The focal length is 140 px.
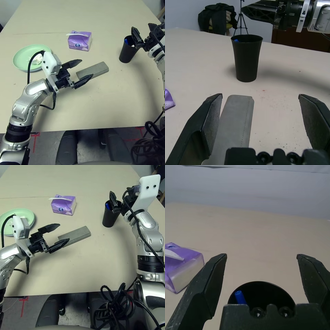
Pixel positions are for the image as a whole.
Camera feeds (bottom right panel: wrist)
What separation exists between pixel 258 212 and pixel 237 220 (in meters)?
0.267

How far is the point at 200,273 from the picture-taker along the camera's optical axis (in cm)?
9.1

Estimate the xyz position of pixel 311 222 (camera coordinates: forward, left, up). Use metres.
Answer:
(0.850, -0.407, 0.159)

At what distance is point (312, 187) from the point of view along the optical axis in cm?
110.4

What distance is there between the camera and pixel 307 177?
3.521 ft

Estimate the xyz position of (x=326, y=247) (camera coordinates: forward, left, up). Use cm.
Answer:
(55.5, -33.1, -0.2)

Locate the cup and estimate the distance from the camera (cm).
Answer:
(260, 294), 19.4 cm

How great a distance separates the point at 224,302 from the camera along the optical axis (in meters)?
0.293

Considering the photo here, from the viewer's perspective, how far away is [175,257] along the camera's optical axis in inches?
11.83

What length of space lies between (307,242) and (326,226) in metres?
0.335

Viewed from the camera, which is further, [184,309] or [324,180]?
[324,180]

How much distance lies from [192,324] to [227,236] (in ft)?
1.725

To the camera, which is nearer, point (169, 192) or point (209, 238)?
point (209, 238)

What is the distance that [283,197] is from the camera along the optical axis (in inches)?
46.95

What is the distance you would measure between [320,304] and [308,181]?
1.245 meters

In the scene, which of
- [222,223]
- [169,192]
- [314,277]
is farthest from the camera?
[169,192]

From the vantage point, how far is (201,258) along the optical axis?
350mm

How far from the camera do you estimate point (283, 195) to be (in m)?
1.182
